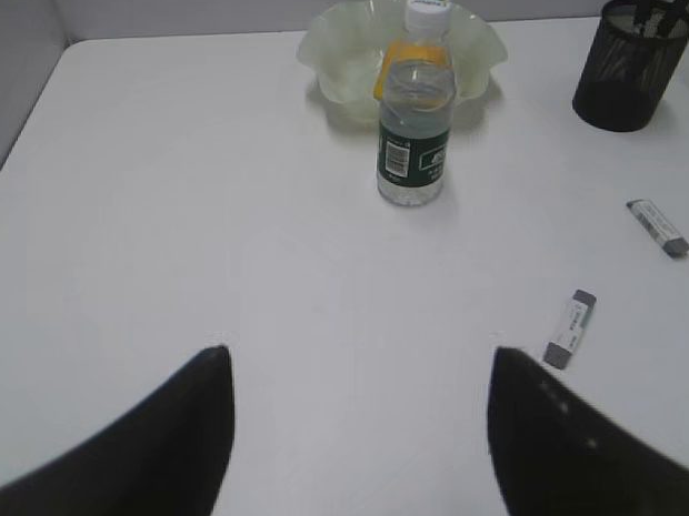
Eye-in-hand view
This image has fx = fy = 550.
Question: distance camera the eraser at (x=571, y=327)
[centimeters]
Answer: The camera is 38.8 cm from the eraser at (x=571, y=327).

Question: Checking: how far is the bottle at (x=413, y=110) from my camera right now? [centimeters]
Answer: 40.4 cm from the camera.

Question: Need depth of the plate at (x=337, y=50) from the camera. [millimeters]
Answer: The plate at (x=337, y=50) sits about 595 mm away.

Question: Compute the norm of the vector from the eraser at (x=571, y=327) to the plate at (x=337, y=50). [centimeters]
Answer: Roughly 38.4 cm in a straight line.

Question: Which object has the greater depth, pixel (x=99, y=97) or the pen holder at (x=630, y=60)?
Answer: That would be pixel (x=99, y=97).

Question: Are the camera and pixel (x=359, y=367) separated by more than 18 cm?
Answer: Yes

